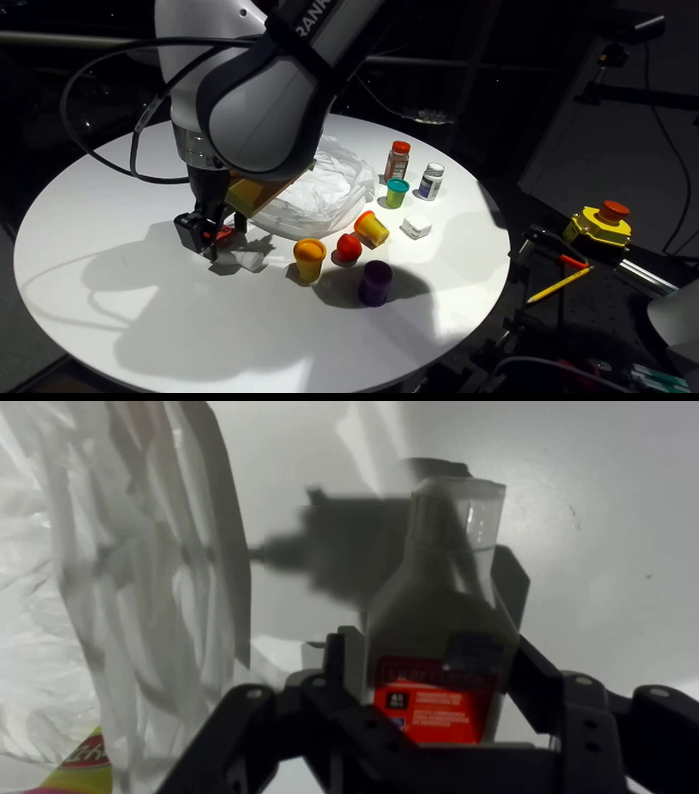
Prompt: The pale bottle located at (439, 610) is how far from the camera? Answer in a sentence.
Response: It's roughly 138 millimetres from the lens.

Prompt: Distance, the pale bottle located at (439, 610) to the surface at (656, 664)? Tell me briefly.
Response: roughly 130 millimetres

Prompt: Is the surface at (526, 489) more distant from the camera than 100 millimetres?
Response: yes

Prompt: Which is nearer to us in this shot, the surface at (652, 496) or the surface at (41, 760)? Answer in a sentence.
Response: The nearer one is the surface at (652, 496).

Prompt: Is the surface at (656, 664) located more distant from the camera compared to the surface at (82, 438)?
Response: yes

